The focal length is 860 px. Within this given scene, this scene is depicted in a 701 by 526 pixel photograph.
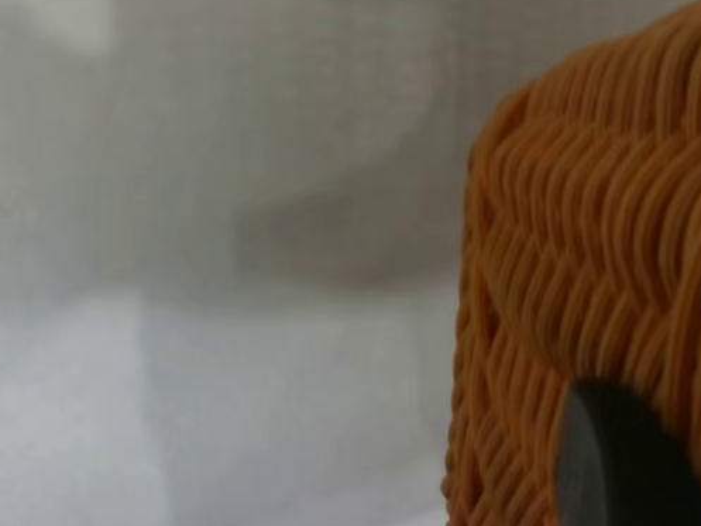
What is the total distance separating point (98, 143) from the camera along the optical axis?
7.27 inches

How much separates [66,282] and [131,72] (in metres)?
0.048

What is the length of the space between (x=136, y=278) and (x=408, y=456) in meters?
0.105

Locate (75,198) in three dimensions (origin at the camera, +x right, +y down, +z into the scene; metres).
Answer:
(-0.059, -0.014, 0.185)

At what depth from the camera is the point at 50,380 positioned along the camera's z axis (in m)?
0.194

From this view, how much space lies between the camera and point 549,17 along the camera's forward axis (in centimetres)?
23.9

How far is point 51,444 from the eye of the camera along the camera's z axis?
0.653 feet

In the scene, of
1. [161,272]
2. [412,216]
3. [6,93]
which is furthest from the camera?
[412,216]

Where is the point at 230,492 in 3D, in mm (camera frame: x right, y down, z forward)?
(-32, 61, 230)

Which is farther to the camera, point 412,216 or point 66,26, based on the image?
point 412,216

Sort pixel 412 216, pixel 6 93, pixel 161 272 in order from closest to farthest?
pixel 6 93 → pixel 161 272 → pixel 412 216

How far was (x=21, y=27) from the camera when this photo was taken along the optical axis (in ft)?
0.559

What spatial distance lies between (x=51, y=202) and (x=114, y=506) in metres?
0.079

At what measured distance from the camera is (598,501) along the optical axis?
0.096 metres

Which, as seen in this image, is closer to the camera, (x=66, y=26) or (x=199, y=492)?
(x=66, y=26)

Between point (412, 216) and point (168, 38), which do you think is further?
point (412, 216)

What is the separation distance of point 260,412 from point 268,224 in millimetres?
51

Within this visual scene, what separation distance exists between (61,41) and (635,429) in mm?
132

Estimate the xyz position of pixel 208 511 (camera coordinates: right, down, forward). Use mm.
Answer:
(-37, 65, 228)

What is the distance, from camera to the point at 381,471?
0.256m

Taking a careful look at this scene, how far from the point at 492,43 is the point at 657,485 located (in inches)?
6.18

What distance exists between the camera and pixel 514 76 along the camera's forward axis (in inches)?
9.39

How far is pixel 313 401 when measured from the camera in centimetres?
23.5
